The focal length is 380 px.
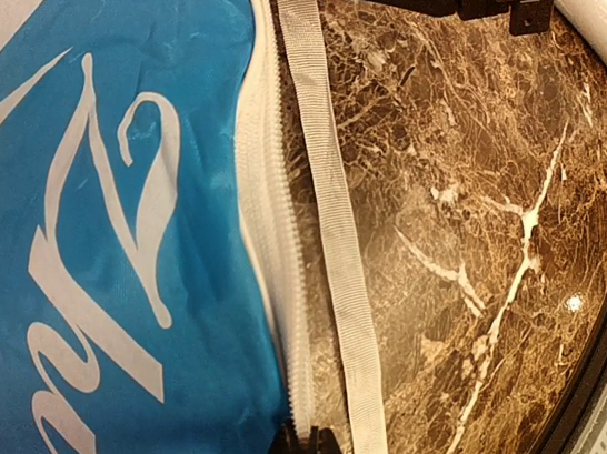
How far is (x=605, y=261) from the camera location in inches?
9.18

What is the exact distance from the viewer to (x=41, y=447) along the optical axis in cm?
9.4

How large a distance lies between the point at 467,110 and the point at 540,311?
0.432 ft

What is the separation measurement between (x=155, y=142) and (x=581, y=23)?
0.352 meters

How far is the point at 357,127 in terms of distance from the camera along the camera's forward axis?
0.178 meters

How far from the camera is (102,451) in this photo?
0.313ft

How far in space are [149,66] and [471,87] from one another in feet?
0.586

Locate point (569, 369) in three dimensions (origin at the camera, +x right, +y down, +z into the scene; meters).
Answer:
(0.190, 0.098, 0.211)

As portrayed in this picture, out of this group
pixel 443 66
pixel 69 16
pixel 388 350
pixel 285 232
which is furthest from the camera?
pixel 443 66

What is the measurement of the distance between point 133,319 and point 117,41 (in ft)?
0.337

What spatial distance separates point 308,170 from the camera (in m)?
0.168

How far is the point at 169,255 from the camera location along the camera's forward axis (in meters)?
0.119

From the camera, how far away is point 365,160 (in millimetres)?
177

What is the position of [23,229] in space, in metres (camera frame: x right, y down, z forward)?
(-0.096, 0.000, 0.106)

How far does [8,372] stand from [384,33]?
0.232 metres

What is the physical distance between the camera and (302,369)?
0.290 ft

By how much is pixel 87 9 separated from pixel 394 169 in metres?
0.156

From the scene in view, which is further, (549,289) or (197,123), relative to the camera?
(549,289)

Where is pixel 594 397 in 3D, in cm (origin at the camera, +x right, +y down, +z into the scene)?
(23.3, 13.3, 22.0)

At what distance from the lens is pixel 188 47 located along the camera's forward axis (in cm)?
12.8

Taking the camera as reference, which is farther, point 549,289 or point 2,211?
point 549,289

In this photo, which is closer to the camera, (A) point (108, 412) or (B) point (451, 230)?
(A) point (108, 412)

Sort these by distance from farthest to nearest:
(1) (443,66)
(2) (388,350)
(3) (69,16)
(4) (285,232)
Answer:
1. (1) (443,66)
2. (2) (388,350)
3. (3) (69,16)
4. (4) (285,232)
